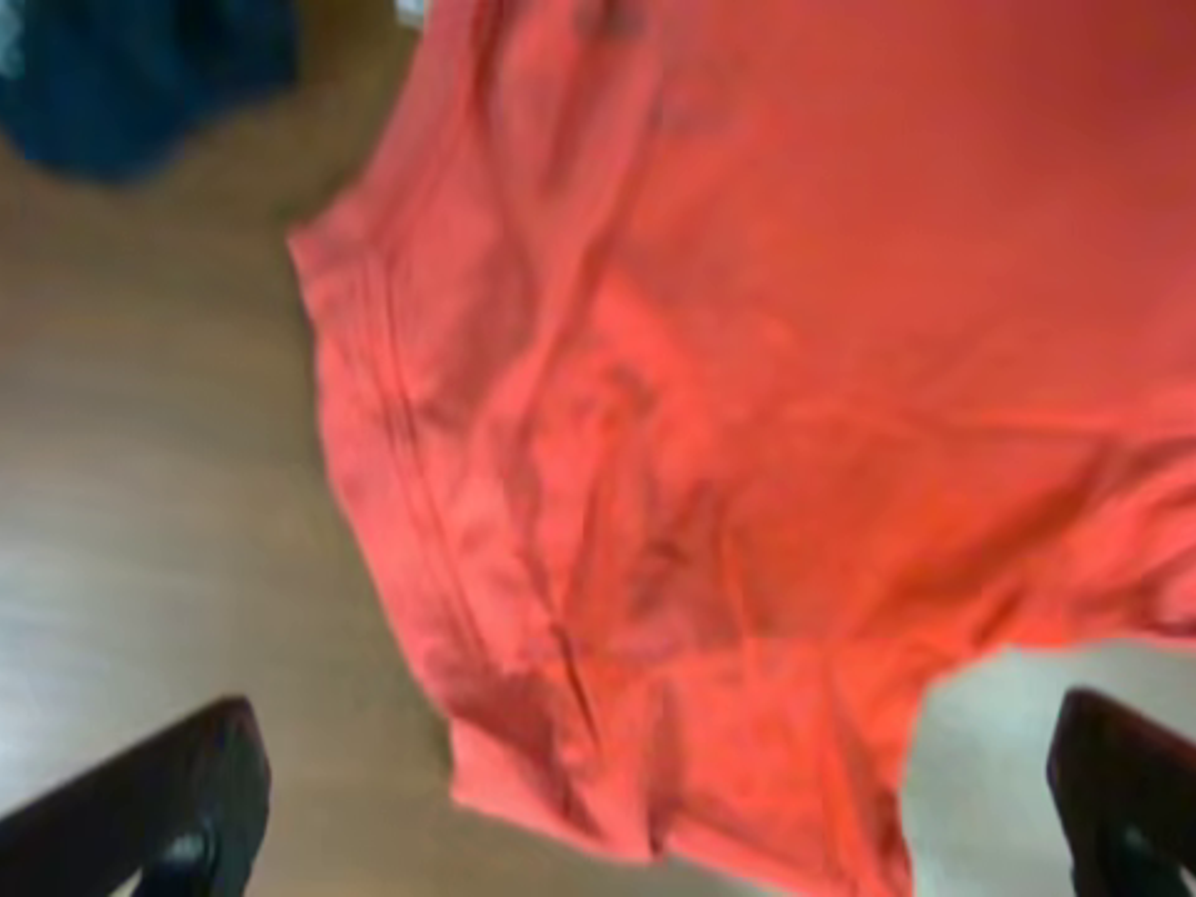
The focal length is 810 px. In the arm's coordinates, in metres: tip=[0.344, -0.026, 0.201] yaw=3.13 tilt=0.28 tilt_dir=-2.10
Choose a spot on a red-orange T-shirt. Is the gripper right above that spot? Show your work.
Red-orange T-shirt: pixel (888, 322)
Spot straight below the gripper: (581, 423)
Error right in the image ≈ 0.116 m
Error up in the image ≈ 0.037 m
Image right, in the arm's axes = (cos(yaw), sin(yaw)) = (cos(3.13), sin(3.13)) = (-1.000, 0.012)
Image up, in the arm's axes = (-sin(yaw), cos(yaw)) = (-0.012, -1.000)
Move = error right * image right + error up * image up = 0.116 * (-1.000, 0.012) + 0.037 * (-0.012, -1.000) = (-0.116, -0.036) m
Target = tip + move = (0.344, -0.026) + (-0.116, -0.036) = (0.228, -0.062) m
Distance to move = sqrt((-0.116)^2 + (-0.036)^2) = 0.121 m
Lined up (within 0.02 m)? 0.121 >= 0.02, so no
